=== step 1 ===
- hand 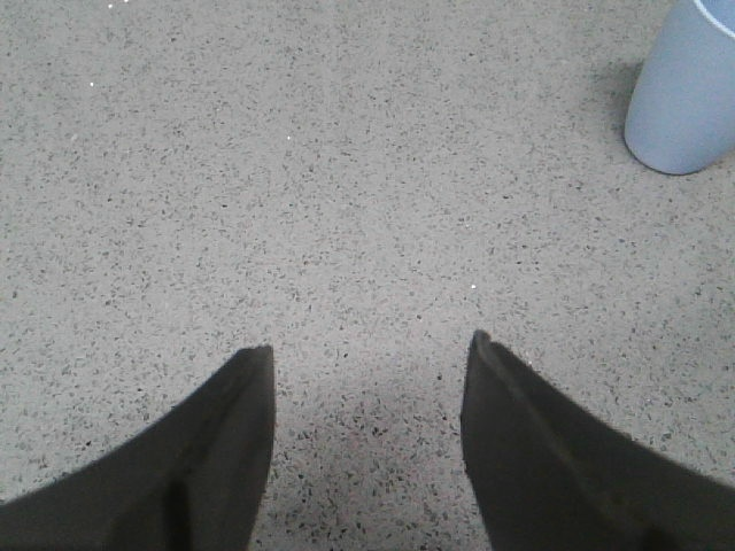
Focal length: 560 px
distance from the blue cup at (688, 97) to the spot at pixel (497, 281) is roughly 13.3 cm
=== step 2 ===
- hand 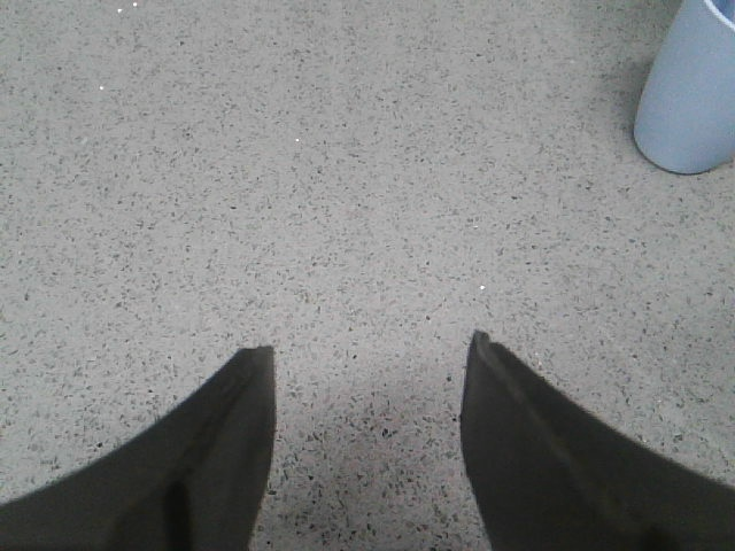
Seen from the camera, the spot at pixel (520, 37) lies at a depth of 40.0 cm.
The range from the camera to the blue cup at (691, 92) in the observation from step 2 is 28.6 cm.
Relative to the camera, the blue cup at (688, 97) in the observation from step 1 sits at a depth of 28.6 cm.
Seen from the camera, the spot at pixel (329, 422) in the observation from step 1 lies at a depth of 26.8 cm.
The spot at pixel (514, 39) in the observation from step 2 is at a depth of 39.9 cm.
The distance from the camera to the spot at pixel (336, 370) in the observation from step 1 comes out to 28.0 cm.
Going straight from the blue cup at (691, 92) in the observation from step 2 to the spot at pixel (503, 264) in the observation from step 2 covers 12.7 cm.
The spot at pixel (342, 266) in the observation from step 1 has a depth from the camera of 30.8 cm.
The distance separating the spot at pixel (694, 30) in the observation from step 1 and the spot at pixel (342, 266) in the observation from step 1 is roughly 20.5 cm.
